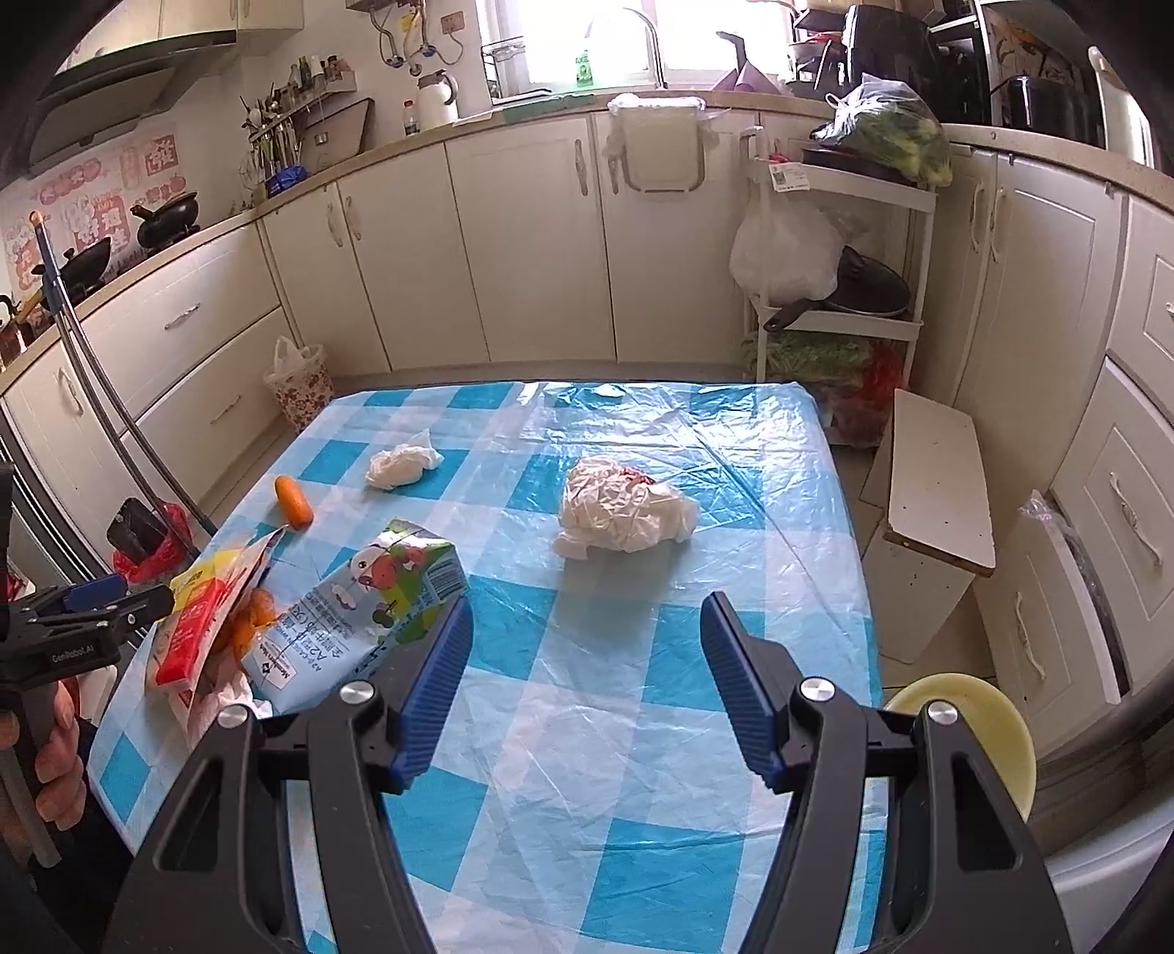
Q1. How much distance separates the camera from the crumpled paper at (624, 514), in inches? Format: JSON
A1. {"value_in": 9}

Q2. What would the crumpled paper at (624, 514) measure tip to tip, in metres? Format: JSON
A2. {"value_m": 0.08}

